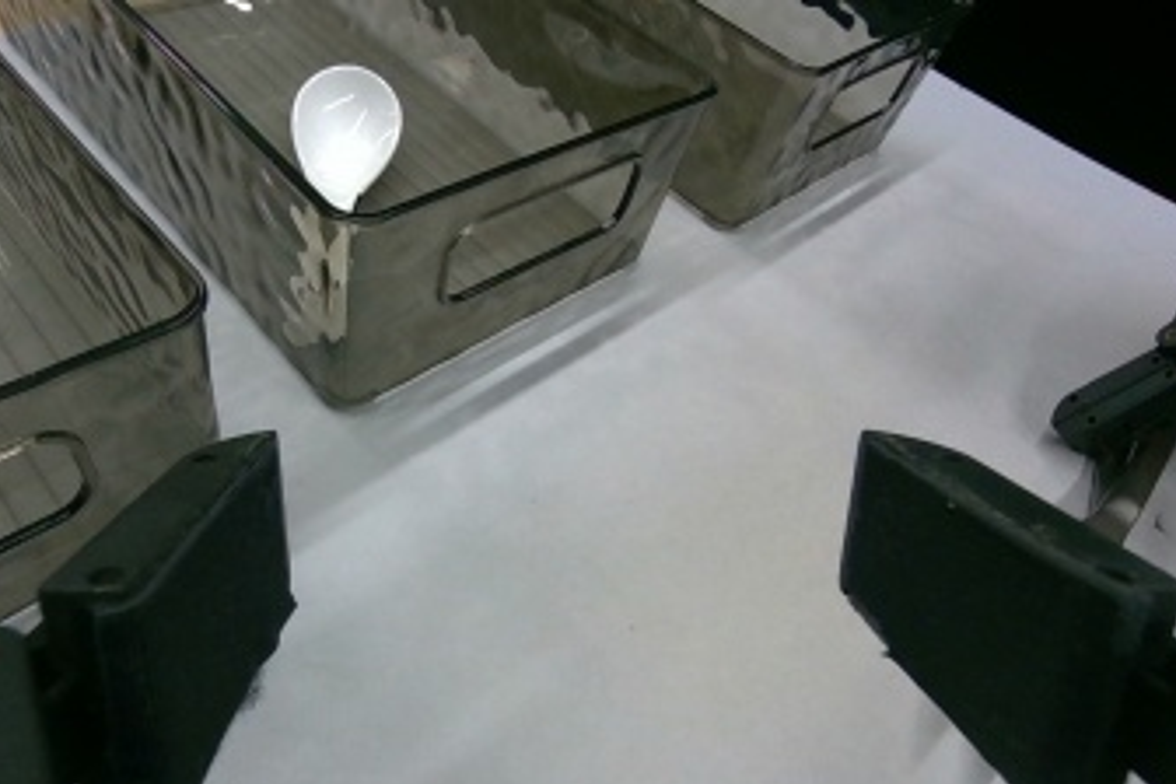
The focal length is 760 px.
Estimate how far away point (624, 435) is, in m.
0.255
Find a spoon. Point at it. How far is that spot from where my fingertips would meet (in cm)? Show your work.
Where the fingertips would meet: at (571, 471), depth ≈ 11.4 cm
Spoon: at (344, 110), depth ≈ 30.1 cm
Forward = object depth - fingertip depth = 30.1 - 11.4 = 18.7 cm
Right of the fingertips ≈ -7.4 cm
Down from the fingertips ≈ -13.1 cm
Distance = √(forward² + right² + down²) = √(18.7² + (-7.4)² + (-13.1)²) = 24.0 cm
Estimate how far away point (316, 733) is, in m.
0.181
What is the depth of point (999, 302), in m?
0.345
